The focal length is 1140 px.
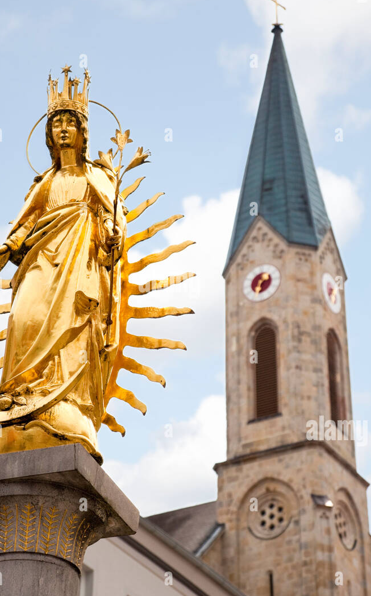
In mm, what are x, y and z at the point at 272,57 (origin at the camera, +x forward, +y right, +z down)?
(51991, 3946, -10925)

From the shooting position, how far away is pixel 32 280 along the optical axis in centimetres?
768

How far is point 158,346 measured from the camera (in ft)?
26.5

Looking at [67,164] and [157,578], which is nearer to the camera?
[67,164]

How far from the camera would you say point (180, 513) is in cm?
4435

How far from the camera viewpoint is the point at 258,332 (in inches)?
1660

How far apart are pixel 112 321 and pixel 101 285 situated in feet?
0.86

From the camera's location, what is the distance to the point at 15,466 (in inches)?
262

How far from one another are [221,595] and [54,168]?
15.8 meters

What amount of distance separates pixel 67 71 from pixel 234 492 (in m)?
32.1

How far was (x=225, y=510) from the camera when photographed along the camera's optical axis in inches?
1547

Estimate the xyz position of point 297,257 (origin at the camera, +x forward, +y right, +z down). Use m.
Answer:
(42.33, 4.14, -1.50)

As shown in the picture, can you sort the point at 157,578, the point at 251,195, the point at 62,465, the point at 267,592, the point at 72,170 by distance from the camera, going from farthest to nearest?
the point at 251,195 > the point at 267,592 > the point at 157,578 > the point at 72,170 > the point at 62,465

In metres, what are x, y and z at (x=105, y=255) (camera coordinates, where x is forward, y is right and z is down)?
(7.88, -0.55, -0.30)

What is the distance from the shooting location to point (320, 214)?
148ft

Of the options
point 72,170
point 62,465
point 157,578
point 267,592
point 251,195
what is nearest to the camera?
point 62,465

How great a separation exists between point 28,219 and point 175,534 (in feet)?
112

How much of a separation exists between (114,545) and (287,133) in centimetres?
3069

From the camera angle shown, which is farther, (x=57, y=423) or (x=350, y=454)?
(x=350, y=454)

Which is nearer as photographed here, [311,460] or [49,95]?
[49,95]

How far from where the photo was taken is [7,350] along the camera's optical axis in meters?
7.45

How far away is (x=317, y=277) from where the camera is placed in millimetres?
42115

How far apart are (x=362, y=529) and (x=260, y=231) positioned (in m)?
11.7
